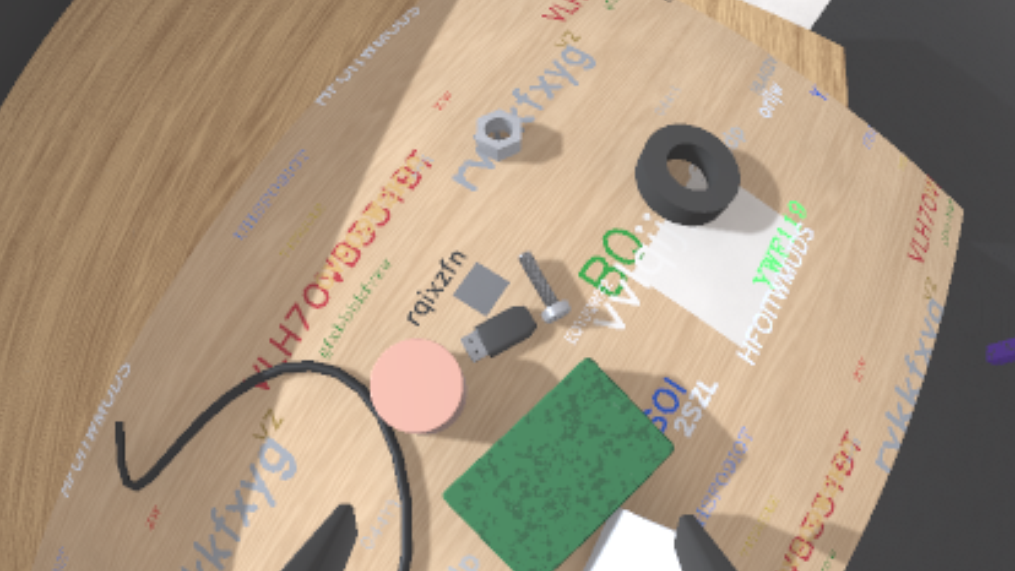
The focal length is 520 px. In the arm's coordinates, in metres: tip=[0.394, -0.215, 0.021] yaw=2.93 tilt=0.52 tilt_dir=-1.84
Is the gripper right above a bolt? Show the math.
Bolt: pixel (543, 290)
Going straight down, the gripper lands at: (510, 501)
Gap right in the picture ≈ 0.013 m
Gap up in the picture ≈ 0.104 m
Picture right, in the arm's axes = (cos(yaw), sin(yaw)) = (cos(2.93), sin(2.93)) = (-0.978, 0.210)
Picture up, in the arm's axes = (-sin(yaw), cos(yaw)) = (-0.210, -0.978)
Move = gap right * picture right + gap up * picture up = 0.013 * (-0.978, 0.210) + 0.104 * (-0.210, -0.978) = (-0.035, -0.099) m
Goal = tip + move = (0.394, -0.215) + (-0.035, -0.099) = (0.359, -0.314) m
Length of the move = sqrt((-0.035)^2 + (-0.099)^2) = 0.105 m
Lined up (within 0.02 m)? 0.105 >= 0.02, so no
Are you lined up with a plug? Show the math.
Plug: pixel (498, 334)
Going straight down, the gripper lands at: (510, 501)
Gap right in the picture ≈ -0.008 m
Gap up in the picture ≈ 0.081 m
Picture right, in the arm's axes = (cos(yaw), sin(yaw)) = (cos(2.93), sin(2.93)) = (-0.978, 0.210)
Picture up, in the arm's axes = (-sin(yaw), cos(yaw)) = (-0.210, -0.978)
Move = gap right * picture right + gap up * picture up = -0.008 * (-0.978, 0.210) + 0.081 * (-0.210, -0.978) = (-0.009, -0.081) m
Goal = tip + move = (0.394, -0.215) + (-0.009, -0.081) = (0.385, -0.296) m
Length of the move = sqrt((-0.009)^2 + (-0.081)^2) = 0.081 m
Lined up (within 0.02 m)? 0.081 >= 0.02, so no
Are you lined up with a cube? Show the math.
Cube: pixel (636, 564)
Going straight down, the gripper lands at: (510, 501)
Gap right in the picture ≈ 0.056 m
Gap up in the picture ≈ -0.028 m
Picture right, in the arm's axes = (cos(yaw), sin(yaw)) = (cos(2.93), sin(2.93)) = (-0.978, 0.210)
Picture up, in the arm's axes = (-sin(yaw), cos(yaw)) = (-0.210, -0.978)
Move = gap right * picture right + gap up * picture up = 0.056 * (-0.978, 0.210) + (-0.028) * (-0.210, -0.978) = (-0.049, 0.039) m
Goal = tip + move = (0.394, -0.215) + (-0.049, 0.039) = (0.345, -0.176) m
Length of the move = sqrt((-0.049)^2 + 0.039^2) = 0.063 m
Lined up (within 0.02 m)? 0.063 >= 0.02, so no
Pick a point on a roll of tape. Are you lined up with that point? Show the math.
Roll of tape: pixel (702, 158)
Going straight down, the gripper lands at: (510, 501)
Gap right in the picture ≈ 0.108 m
Gap up in the picture ≈ 0.195 m
Picture right, in the arm's axes = (cos(yaw), sin(yaw)) = (cos(2.93), sin(2.93)) = (-0.978, 0.210)
Picture up, in the arm's axes = (-sin(yaw), cos(yaw)) = (-0.210, -0.978)
Move = gap right * picture right + gap up * picture up = 0.108 * (-0.978, 0.210) + 0.195 * (-0.210, -0.978) = (-0.147, -0.168) m
Goal = tip + move = (0.394, -0.215) + (-0.147, -0.168) = (0.247, -0.383) m
Length of the move = sqrt((-0.147)^2 + (-0.168)^2) = 0.223 m
Lined up (within 0.02 m)? 0.223 >= 0.02, so no
